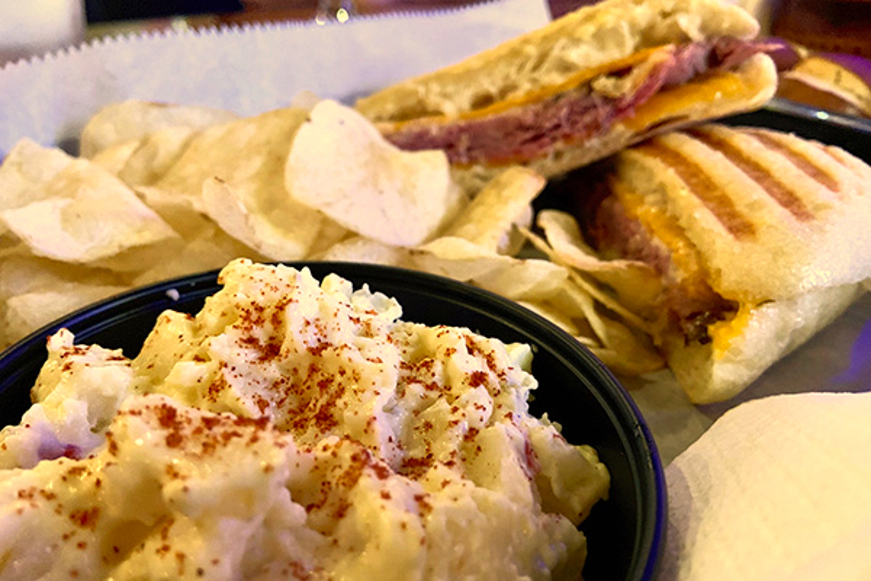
- How wide is the panini sandwich @ [736, 243] from the gripper's point of view?
- approx. 7.7 cm
- Tell me the distance from the viewpoint to the potato chip @ [369, 179].
- approx. 27.3 cm
